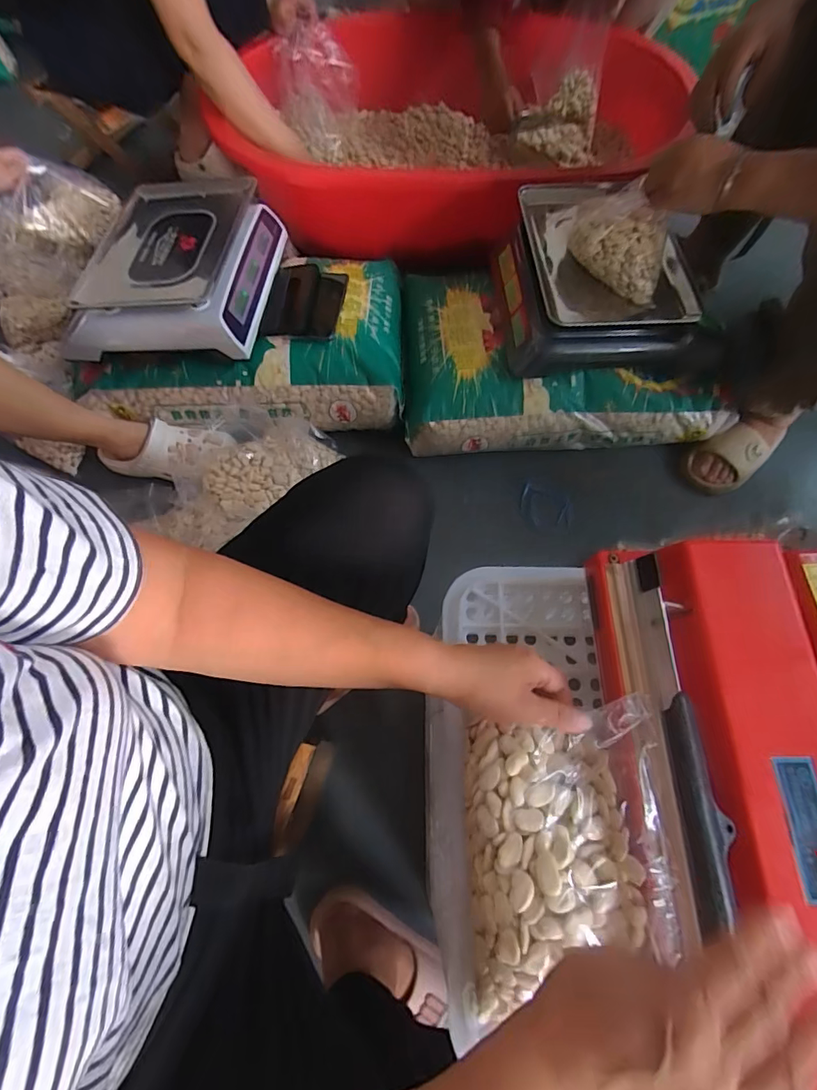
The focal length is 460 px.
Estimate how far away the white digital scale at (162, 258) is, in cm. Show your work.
Opposite edges: (81, 273), (277, 272)
Actual size ≈ 33.8 cm
Apparent size = √((277 − 81)² + (273 − 272)²) = 196 px
Depth = focal length × actual size / apparent size = 460 × 33.8 / 196 = 79.3 cm
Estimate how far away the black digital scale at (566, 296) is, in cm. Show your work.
Opposite edges: (497, 306), (701, 306)
Actual size ≈ 34.8 cm
Apparent size = 701 − 497 = 204 px
Depth = focal length × actual size / apparent size = 460 × 34.8 / 204 = 78.5 cm
